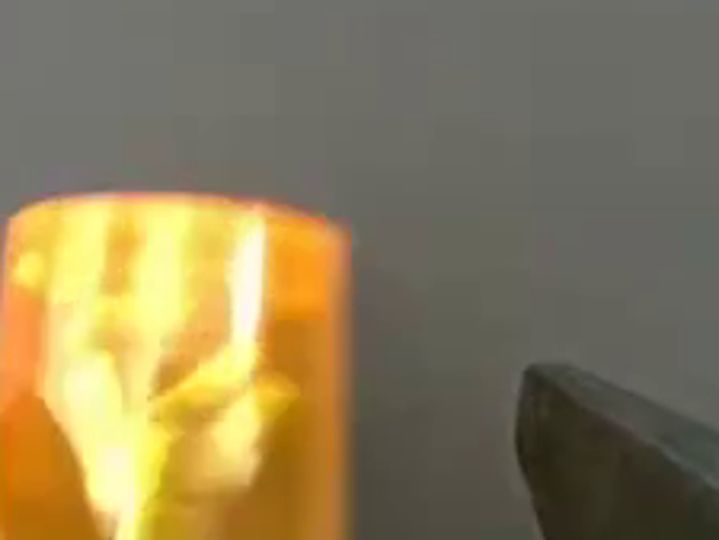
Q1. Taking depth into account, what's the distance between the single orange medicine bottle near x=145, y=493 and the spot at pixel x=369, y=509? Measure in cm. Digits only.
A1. 5.9

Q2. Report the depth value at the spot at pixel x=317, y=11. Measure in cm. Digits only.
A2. 15.4

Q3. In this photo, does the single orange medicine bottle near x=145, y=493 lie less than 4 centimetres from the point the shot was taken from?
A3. No.

